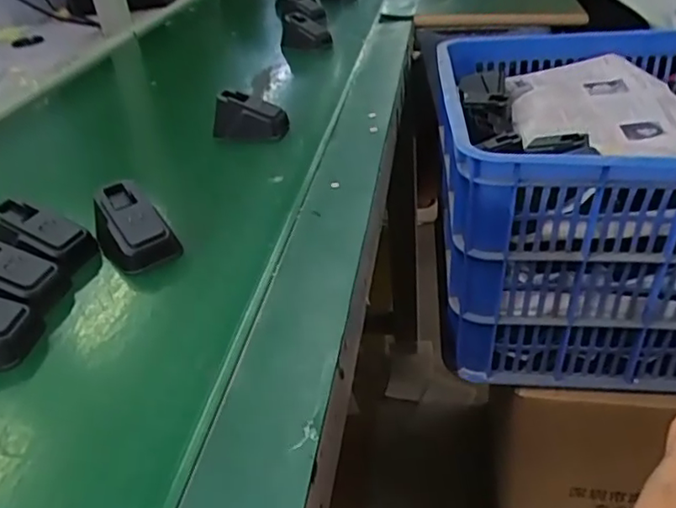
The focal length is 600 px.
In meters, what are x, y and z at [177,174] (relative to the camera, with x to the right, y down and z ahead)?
(-0.325, -0.161, 1.227)

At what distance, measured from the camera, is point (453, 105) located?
674 millimetres

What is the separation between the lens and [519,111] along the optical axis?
826 millimetres

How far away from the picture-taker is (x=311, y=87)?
82.4 centimetres

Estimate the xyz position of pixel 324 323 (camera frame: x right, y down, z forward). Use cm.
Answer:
(-0.8, 3.9, 33.8)

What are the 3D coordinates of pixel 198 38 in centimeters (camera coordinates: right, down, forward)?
(-25.0, -38.6, 108.1)

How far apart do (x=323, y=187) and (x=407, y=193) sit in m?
0.676

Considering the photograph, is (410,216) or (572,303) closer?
(572,303)

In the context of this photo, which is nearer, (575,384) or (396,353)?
(575,384)

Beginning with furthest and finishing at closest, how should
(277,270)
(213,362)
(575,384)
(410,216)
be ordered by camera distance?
(410,216)
(575,384)
(277,270)
(213,362)

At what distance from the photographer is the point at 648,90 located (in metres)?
0.788

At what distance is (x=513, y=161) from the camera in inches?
21.92

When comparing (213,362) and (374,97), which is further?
(374,97)

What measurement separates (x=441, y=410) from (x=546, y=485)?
42.0 cm

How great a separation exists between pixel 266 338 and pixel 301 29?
2.042 ft

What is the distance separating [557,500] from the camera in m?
0.797

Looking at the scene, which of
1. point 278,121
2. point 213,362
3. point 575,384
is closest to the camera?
point 213,362

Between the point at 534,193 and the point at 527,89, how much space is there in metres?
0.329

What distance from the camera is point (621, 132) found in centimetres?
73.3

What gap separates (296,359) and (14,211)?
244 mm

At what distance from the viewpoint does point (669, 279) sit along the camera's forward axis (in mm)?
629

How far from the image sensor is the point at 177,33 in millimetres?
1071

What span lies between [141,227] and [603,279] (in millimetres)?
477
